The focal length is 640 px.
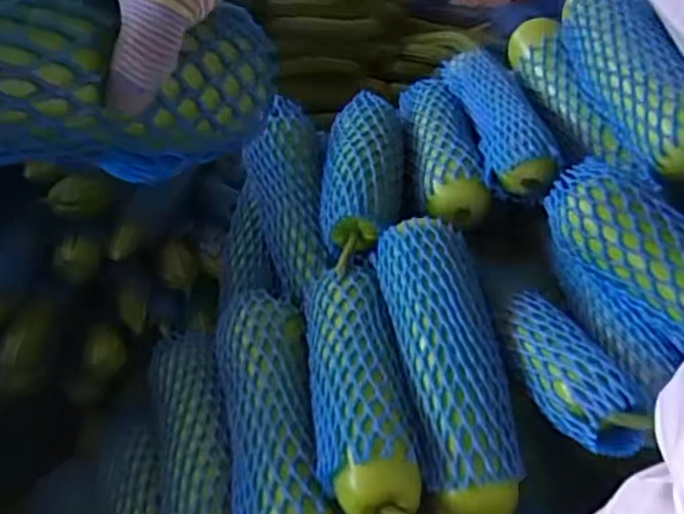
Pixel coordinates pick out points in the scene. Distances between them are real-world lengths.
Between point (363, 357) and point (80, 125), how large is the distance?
28.3 cm

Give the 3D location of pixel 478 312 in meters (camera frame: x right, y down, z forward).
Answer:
(0.108, 0.044, 0.508)

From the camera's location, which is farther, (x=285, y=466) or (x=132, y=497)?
(x=132, y=497)

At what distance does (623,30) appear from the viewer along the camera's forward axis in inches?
23.28

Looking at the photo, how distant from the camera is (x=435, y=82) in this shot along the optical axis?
734 millimetres

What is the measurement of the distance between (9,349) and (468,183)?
1.464 ft

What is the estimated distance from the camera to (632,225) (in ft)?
1.577

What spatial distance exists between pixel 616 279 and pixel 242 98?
0.317 m

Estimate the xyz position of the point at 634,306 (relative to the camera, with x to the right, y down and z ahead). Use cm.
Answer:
(22.8, 3.9, 50.0)

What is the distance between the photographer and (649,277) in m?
0.471

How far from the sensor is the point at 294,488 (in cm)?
44.5

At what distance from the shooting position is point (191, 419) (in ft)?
1.767

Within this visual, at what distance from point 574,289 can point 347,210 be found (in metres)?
0.212

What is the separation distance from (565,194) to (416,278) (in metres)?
0.138

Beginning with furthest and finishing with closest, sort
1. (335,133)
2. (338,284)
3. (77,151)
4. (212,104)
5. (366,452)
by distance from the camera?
1. (335,133)
2. (338,284)
3. (366,452)
4. (212,104)
5. (77,151)

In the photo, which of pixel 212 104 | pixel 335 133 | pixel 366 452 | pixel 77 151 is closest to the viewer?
pixel 77 151

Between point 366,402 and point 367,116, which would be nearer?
point 366,402

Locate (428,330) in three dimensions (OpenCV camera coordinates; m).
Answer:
(0.066, 0.056, 0.488)

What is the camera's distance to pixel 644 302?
483 millimetres

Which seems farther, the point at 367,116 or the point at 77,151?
the point at 367,116

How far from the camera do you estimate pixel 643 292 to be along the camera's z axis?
18.67 inches

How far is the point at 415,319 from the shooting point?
501 mm

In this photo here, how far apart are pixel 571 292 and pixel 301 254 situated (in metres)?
0.256
